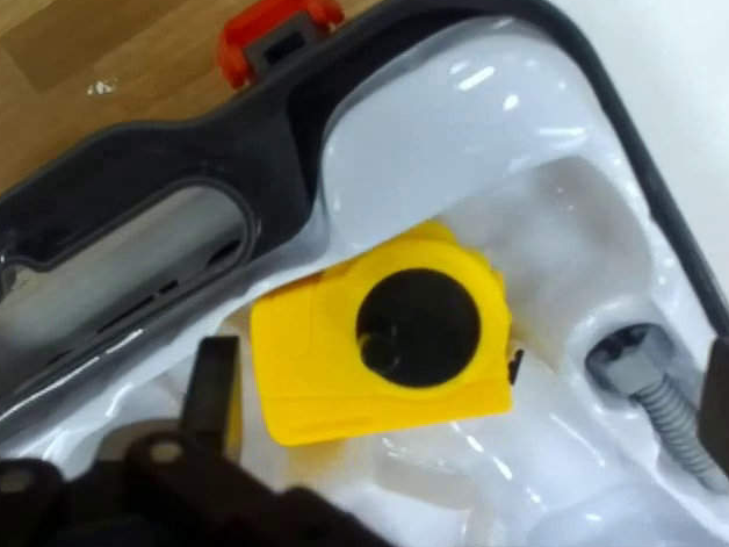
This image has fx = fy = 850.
Input: camera to pixel 546,492 distance pls
(in centimetres)
Output: 24.9 centimeters
Input: camera to pixel 519,237 distance pls
(in centimetres)
Output: 22.3 centimeters
Input: camera to the yellow tape-measure toy @ 346,354 distance pls
(in centimetres)
Output: 19.8 centimeters
Input: camera to the toy box @ 258,164 distance pls
(in centimetres)
Output: 18.6 centimeters
Input: camera to pixel 301,300 distance pls
(in centimetres)
Output: 19.3 centimeters
